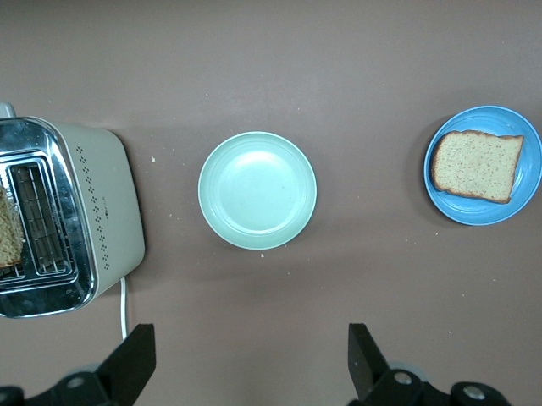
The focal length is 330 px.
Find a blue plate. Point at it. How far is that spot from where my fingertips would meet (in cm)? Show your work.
Where the fingertips would meet: at (253, 330), depth ~ 16.4 cm
Blue plate: at (495, 120), depth ~ 54.1 cm
Ahead = object depth - fingertip depth = 54.1 - 16.4 = 37.7 cm
Right of the fingertips ~ 38.0 cm
Down from the fingertips ~ -20.6 cm
Straight-line distance = sqrt(ahead**2 + right**2 + down**2) = sqrt(37.7**2 + 38.0**2 + (-20.6)**2) = 57.4 cm
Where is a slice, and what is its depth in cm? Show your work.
Location: (475, 162)
Opposite edges: (432, 155), (515, 170)
Apparent span = sqrt((515 - 432)**2 + (170 - 155)**2) = 84 px
Real span ~ 13.9 cm
Distance = focal length * real span / apparent span = 330 * 13.9 / 84 = 54.6 cm
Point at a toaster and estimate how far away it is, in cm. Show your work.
Location: (66, 181)
Opposite edges: (72, 124), (72, 309)
Apparent span = 309 - 124 = 185 px
Real span ~ 24.1 cm
Distance = focal length * real span / apparent span = 330 * 24.1 / 185 = 43.0 cm
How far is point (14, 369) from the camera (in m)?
0.62
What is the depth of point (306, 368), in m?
0.62
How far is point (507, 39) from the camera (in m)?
0.53
